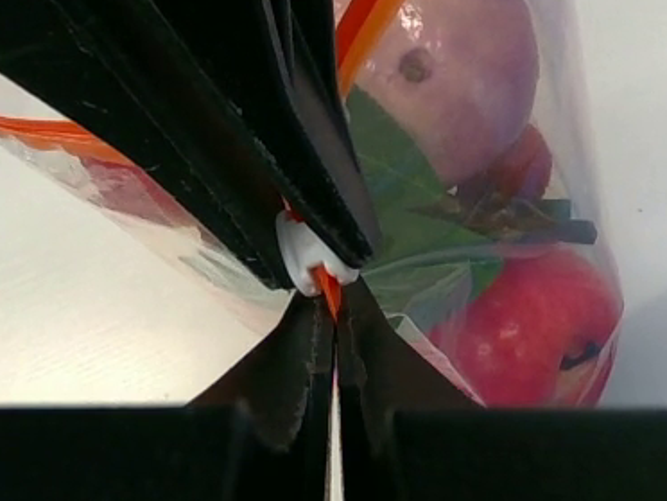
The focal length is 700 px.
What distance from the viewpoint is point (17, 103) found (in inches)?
16.55

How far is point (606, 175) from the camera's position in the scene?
14.76 inches

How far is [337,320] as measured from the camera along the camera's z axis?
0.378ft

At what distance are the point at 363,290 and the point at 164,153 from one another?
0.050 meters

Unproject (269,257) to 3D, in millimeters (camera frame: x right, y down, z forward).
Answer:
(-10, 1, 116)

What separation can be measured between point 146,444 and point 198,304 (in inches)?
13.33

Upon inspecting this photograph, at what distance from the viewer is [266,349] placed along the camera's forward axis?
0.102m

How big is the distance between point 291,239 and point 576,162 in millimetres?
298

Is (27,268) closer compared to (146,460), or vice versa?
(146,460)

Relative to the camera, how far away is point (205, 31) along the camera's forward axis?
80mm

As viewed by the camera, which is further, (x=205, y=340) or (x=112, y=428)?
(x=205, y=340)

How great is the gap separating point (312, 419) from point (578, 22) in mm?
396

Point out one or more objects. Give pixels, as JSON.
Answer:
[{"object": "red fruit", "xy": [533, 324]}, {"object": "reddish-purple round fruit", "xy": [452, 63]}, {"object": "green leaf", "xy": [389, 162]}]

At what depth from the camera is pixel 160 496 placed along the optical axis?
0.108 feet

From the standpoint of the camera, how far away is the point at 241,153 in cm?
10.2

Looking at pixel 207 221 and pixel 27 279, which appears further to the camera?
pixel 27 279

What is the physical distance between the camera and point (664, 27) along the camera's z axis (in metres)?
0.405

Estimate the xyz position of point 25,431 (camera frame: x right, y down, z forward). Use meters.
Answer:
(-0.015, 0.009, 0.035)
